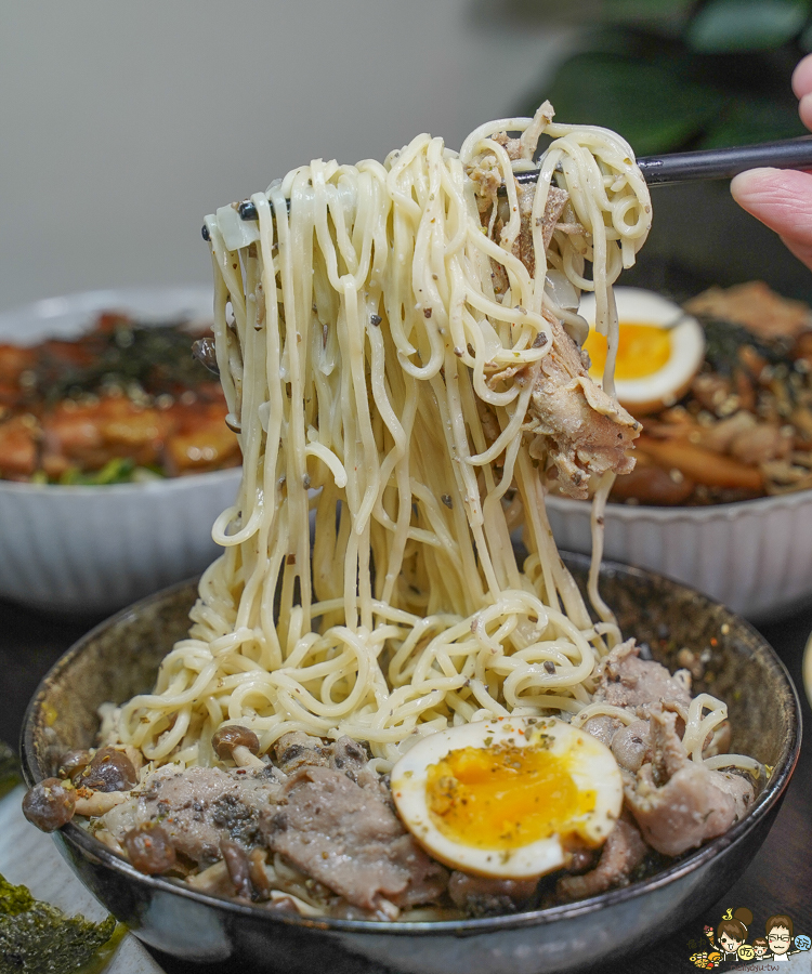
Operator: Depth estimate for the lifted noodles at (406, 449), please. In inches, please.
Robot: 14.1 in
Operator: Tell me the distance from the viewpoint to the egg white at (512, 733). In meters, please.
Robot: 0.329 m
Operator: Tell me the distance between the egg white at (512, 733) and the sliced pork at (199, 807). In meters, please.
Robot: 0.078 m
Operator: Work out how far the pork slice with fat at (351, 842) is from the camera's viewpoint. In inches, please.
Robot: 12.4 in
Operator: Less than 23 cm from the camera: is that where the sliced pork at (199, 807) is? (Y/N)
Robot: N
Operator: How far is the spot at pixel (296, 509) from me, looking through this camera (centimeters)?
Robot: 36.8 cm
